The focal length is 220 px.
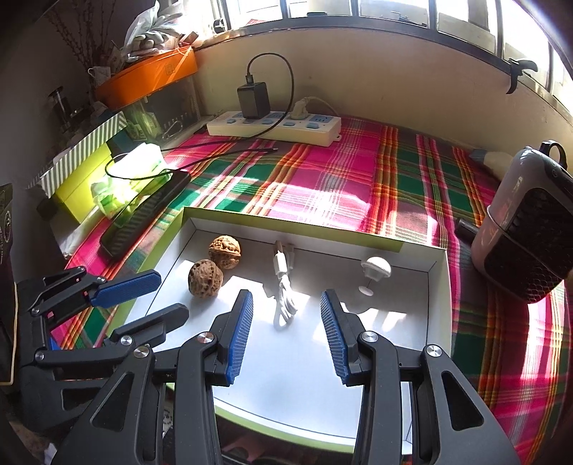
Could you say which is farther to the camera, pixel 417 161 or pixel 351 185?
pixel 417 161

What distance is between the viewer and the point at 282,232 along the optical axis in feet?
0.61

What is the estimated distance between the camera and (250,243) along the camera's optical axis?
0.21 m

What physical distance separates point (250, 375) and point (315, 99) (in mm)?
429

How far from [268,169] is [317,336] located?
0.22 metres

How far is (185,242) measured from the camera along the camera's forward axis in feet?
0.71

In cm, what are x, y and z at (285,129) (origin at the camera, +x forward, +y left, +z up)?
(32.3, -0.1, 17.7)

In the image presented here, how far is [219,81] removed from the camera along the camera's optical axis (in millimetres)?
422

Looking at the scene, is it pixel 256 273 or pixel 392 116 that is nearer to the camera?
pixel 256 273

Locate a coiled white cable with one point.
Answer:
(284, 282)

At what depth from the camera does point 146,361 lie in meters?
0.06

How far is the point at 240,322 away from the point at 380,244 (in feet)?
0.39

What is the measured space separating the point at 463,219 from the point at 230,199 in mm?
277

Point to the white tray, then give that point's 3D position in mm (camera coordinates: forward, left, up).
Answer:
(438, 297), at (134, -118, -44)

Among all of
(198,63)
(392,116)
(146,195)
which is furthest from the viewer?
(198,63)

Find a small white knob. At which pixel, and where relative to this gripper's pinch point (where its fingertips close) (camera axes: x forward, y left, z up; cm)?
(375, 267), offset (2.2, -6.5, 1.7)

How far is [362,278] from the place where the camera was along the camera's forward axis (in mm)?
172

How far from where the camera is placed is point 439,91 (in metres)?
0.25

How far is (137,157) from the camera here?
28.2cm

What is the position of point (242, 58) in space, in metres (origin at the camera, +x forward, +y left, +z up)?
(0.359, 0.093, 0.403)
